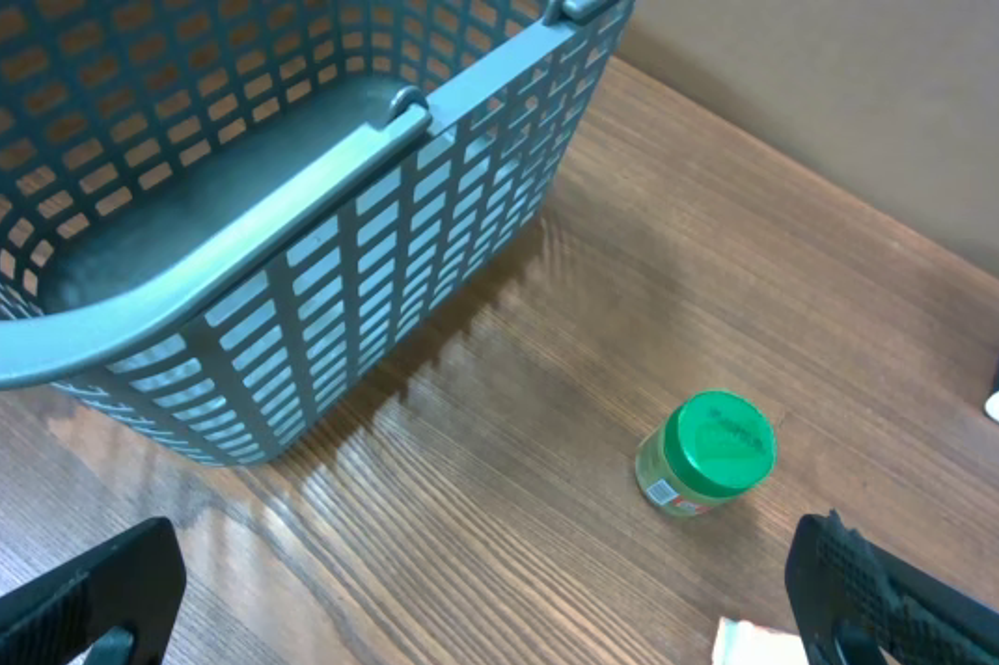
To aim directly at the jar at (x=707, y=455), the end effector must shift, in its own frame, down.
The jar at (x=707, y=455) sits 31.4 cm from the gripper's fingertips.
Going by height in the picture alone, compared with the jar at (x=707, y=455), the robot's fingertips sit lower.
